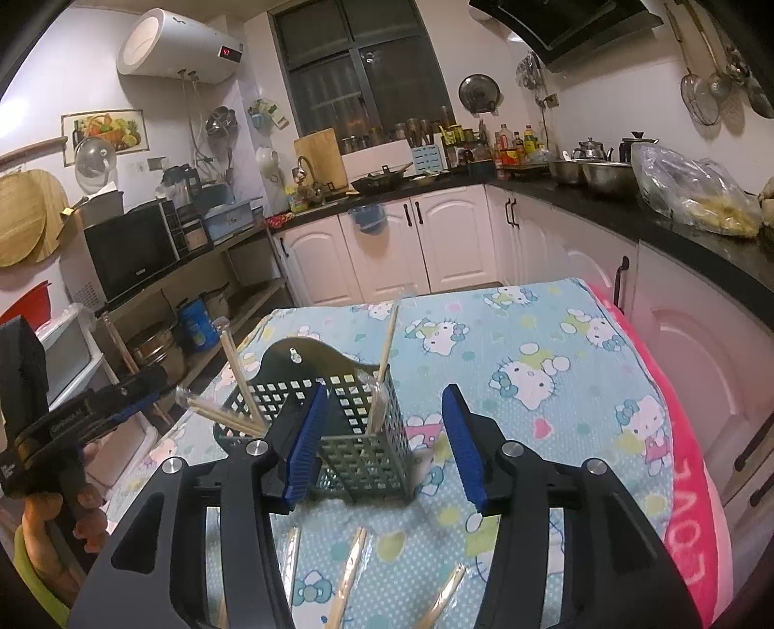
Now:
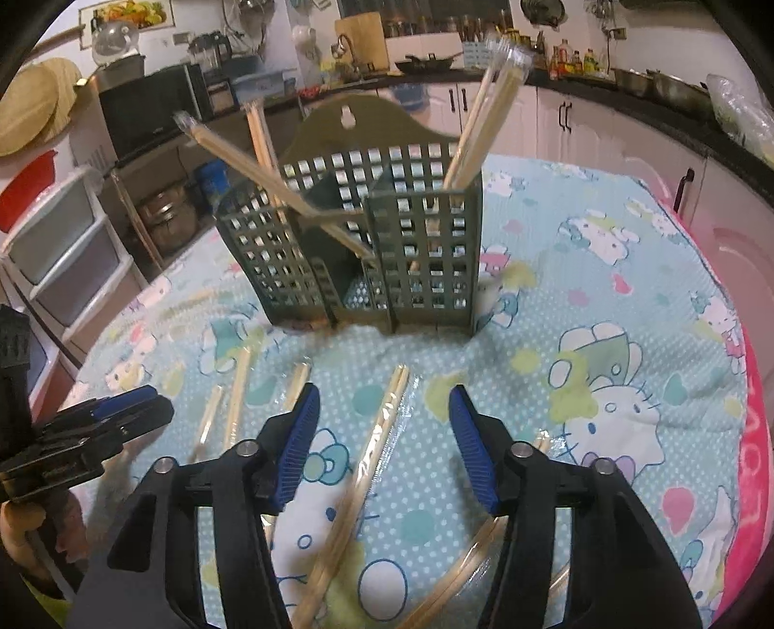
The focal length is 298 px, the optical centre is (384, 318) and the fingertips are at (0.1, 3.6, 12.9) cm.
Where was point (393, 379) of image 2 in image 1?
[355, 537]
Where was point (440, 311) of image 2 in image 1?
[384, 490]
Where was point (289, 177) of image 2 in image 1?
[262, 392]
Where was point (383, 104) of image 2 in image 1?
[319, 345]
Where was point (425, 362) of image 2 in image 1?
[376, 524]
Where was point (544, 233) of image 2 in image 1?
[476, 391]
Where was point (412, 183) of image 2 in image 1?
[352, 399]
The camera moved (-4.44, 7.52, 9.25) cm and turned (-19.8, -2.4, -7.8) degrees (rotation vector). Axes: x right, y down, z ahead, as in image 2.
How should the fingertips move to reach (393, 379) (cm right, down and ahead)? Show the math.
Match in image 1: (355, 537)
Lens distortion: too large to triangulate
Depth: about 19.1 cm
Right of the camera = (x - centre x) * depth / focal length = (393 - 384) * 19.1 / 298 = 0.6 cm
Down from the camera = (y - centre y) * depth / focal length = (379 - 318) * 19.1 / 298 = 3.9 cm
From the fingertips = (right, down, depth) - fingertips = (0.6, 3.9, 19.1) - (0.1, 3.6, 12.9) = (0.5, 0.3, 6.2) cm
Would closing now pinch that exact spot? no
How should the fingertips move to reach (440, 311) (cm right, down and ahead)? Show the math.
Match in image 1: (384, 490)
Lens distortion: too large to triangulate
Depth: about 20.6 cm
Right of the camera = (x - centre x) * depth / focal length = (440 - 384) * 20.6 / 298 = 3.9 cm
Down from the camera = (y - centre y) * depth / focal length = (311 - 318) * 20.6 / 298 = -0.5 cm
From the fingertips = (right, down, depth) - fingertips = (3.9, -0.5, 20.6) - (0.1, 3.6, 12.9) = (3.8, -4.1, 7.7) cm
Would closing now pinch that exact spot? no
